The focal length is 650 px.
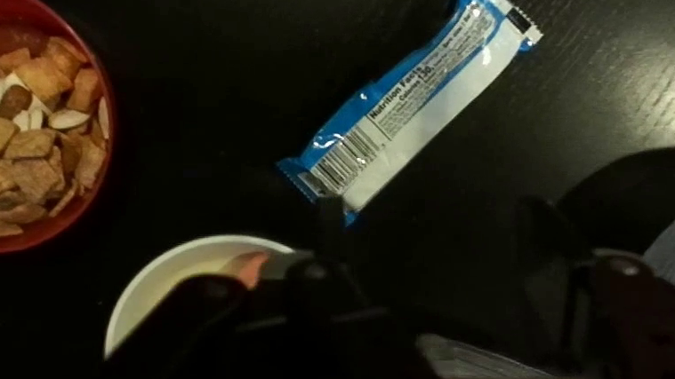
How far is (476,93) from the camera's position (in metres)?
0.306

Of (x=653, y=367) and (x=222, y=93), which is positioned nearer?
(x=653, y=367)

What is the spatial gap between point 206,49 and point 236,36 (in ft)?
0.052

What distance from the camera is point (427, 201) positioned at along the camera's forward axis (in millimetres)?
342

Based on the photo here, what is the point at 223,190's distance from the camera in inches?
13.26

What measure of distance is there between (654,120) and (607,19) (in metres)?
0.057

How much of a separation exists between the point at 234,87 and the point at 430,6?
0.105m

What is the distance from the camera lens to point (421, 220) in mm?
344

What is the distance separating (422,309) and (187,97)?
16.7 centimetres

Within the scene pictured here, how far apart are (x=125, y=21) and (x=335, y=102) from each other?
0.365ft

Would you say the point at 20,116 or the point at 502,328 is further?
the point at 502,328

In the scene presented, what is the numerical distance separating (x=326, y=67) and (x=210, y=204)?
0.305 ft

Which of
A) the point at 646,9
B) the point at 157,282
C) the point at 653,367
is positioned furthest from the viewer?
the point at 646,9

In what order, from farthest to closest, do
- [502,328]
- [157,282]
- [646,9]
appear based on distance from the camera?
[502,328], [646,9], [157,282]

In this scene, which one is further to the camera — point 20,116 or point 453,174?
point 453,174

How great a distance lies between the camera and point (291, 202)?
0.339 meters

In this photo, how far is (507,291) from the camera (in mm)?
355

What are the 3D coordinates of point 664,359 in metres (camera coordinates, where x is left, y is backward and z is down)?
(-0.046, -0.094, 0.024)

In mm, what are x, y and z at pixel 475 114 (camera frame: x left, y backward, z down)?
(-70, -332, -39)

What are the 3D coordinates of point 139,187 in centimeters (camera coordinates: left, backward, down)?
(10.3, -33.5, -0.1)

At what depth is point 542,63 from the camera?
12.89 inches

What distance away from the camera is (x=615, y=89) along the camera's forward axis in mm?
332

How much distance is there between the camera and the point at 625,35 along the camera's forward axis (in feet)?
1.070
